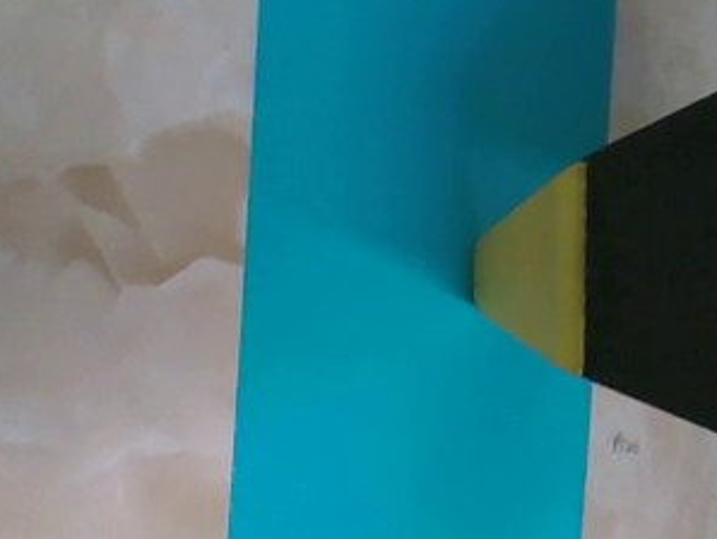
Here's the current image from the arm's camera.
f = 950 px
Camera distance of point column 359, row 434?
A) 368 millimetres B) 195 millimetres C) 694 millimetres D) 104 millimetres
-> B
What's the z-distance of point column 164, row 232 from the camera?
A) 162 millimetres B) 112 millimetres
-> A
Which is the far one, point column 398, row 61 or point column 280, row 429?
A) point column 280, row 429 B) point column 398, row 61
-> B
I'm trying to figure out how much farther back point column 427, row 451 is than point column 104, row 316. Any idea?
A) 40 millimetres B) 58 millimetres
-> B
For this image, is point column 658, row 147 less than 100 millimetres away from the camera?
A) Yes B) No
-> B
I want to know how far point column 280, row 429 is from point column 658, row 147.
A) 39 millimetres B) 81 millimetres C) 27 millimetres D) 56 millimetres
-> B
